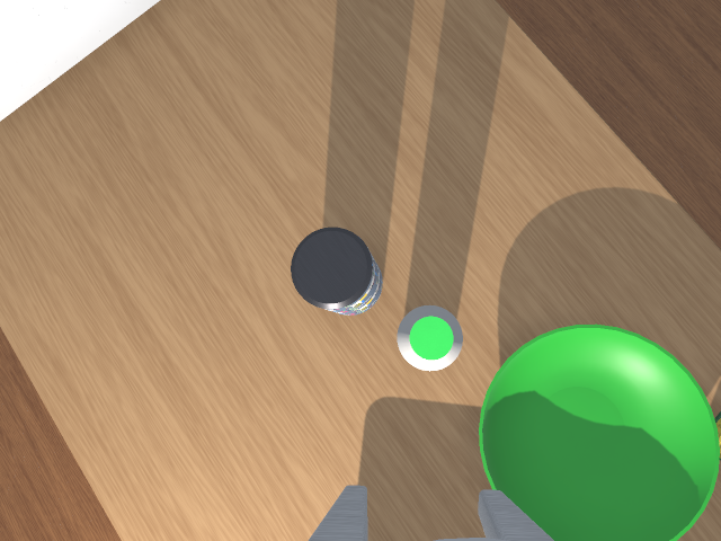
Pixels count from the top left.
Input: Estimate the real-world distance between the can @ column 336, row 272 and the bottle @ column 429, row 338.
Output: Roughly 94 mm
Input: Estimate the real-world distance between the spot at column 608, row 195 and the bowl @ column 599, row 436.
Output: Roughly 232 mm
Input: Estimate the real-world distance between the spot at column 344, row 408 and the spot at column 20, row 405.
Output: Roughly 1264 mm
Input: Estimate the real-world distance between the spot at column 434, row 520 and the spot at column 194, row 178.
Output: Roughly 428 mm
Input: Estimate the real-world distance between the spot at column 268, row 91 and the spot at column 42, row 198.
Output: Roughly 285 mm
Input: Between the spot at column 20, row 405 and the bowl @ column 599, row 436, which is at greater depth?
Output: The spot at column 20, row 405
